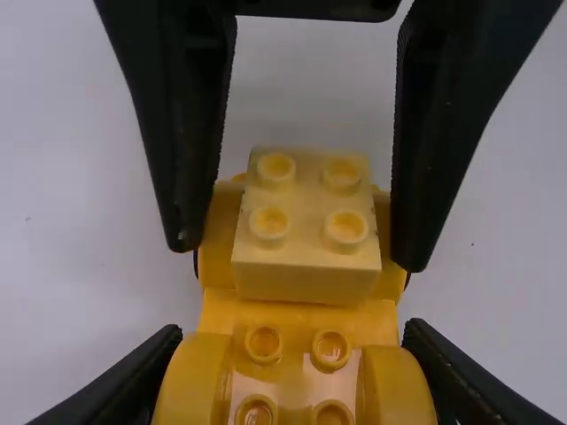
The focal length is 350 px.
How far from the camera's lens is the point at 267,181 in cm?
8.6

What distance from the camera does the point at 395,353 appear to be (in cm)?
7.6

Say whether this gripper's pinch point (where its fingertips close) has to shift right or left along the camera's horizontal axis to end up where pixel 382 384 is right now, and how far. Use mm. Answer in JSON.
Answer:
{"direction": "right", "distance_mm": 18}

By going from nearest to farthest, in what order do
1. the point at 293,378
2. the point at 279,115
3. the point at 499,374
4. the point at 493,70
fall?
the point at 493,70, the point at 293,378, the point at 499,374, the point at 279,115

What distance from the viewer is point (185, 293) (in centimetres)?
11.4

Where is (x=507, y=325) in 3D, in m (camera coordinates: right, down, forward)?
(0.071, 0.036, 0.112)

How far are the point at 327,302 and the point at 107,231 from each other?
8.7 cm

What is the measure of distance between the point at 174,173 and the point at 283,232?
2.7 centimetres

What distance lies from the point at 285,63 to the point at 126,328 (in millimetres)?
151

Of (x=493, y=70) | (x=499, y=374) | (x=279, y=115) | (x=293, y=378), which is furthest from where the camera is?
(x=279, y=115)

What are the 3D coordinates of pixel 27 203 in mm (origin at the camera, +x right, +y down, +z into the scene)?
(-100, -5, 131)

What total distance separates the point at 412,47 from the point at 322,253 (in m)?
0.054

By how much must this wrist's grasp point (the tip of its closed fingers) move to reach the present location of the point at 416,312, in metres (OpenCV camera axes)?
(0.041, -0.003, 0.018)

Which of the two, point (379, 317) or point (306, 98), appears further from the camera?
point (306, 98)

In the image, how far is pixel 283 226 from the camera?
79 millimetres

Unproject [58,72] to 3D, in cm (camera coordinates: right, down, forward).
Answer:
(-11.9, -7.3, 17.5)

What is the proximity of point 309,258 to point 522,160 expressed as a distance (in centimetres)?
13.1

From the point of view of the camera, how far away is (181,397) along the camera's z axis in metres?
0.065

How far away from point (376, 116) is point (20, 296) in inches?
6.23

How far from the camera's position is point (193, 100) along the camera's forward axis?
76mm

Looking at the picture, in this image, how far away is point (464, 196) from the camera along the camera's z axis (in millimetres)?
141

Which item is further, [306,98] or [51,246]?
[306,98]

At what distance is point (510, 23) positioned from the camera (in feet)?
0.187

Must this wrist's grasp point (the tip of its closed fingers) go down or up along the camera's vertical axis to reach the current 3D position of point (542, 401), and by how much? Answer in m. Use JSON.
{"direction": "down", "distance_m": 0.020}

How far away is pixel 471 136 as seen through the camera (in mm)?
66

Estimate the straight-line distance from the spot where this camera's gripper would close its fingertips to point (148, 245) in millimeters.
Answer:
63

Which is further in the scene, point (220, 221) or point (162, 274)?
point (162, 274)
